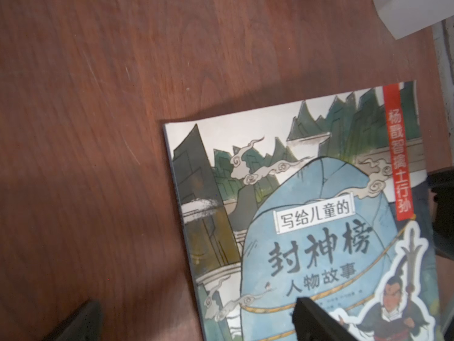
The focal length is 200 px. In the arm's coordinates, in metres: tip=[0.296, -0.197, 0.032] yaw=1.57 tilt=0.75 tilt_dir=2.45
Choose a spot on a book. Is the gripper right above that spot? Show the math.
Book: at (300, 180)
Going straight down, the gripper lands at: (176, 282)
Gap right in the image: about 0.083 m
Gap up in the image: about 0.057 m
Image right, in the arm's axes = (cos(yaw), sin(yaw)) = (cos(1.57), sin(1.57)) = (0.001, 1.000)
Image up, in the arm's axes = (-sin(yaw), cos(yaw)) = (-1.000, 0.001)
Move = gap right * image right + gap up * image up = 0.083 * (0.001, 1.000) + 0.057 * (-1.000, 0.001) = (-0.057, 0.083) m
Target = tip + move = (0.296, -0.197) + (-0.057, 0.083) = (0.239, -0.114) m
Distance to move = sqrt((-0.057)^2 + 0.083^2) = 0.101 m
Lined up (within 0.02 m)? 0.101 >= 0.02, so no
